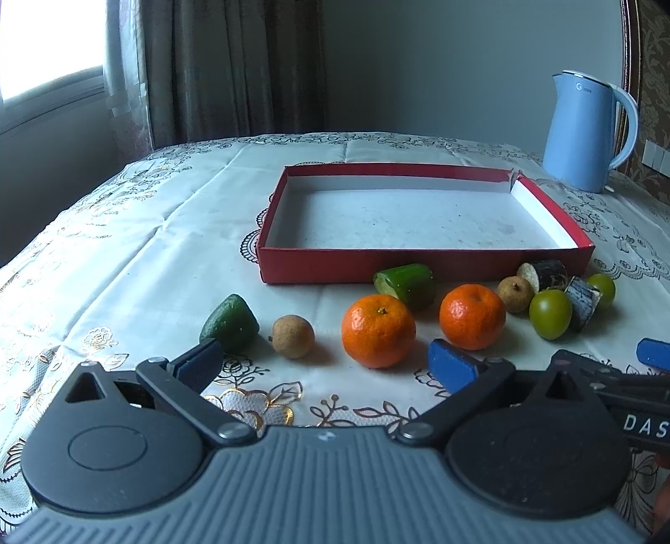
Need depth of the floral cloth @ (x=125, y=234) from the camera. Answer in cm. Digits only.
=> 31.6
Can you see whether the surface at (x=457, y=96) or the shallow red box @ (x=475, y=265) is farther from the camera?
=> surface at (x=457, y=96)
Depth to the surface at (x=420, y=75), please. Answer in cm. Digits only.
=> 102.3
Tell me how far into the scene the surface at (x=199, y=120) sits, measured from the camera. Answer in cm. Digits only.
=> 74.6
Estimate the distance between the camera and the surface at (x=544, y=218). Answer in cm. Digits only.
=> 30.3
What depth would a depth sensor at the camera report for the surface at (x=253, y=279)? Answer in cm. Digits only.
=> 24.6
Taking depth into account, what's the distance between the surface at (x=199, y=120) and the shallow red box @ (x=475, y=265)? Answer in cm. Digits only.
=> 80.9
